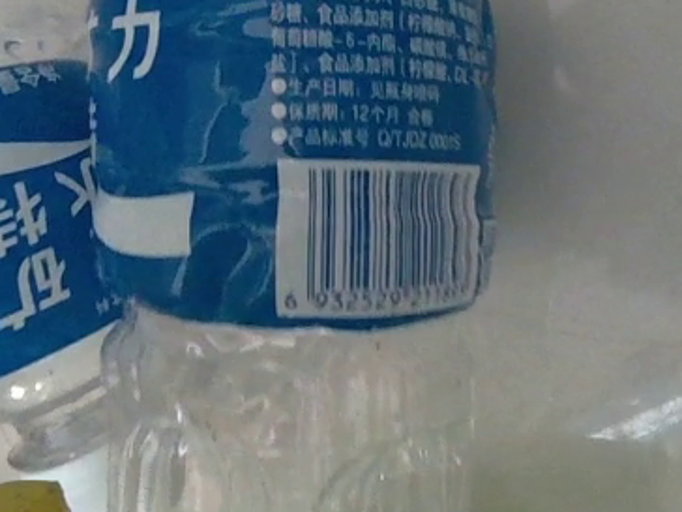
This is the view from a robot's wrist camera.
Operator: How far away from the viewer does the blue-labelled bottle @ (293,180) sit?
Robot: 0.084 metres.
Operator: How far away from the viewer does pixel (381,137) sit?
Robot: 0.085 metres.
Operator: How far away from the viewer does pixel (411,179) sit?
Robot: 0.088 metres.
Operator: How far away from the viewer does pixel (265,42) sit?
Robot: 0.083 metres.
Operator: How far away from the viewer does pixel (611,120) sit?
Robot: 0.125 metres.
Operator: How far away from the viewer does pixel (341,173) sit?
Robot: 0.085 metres.
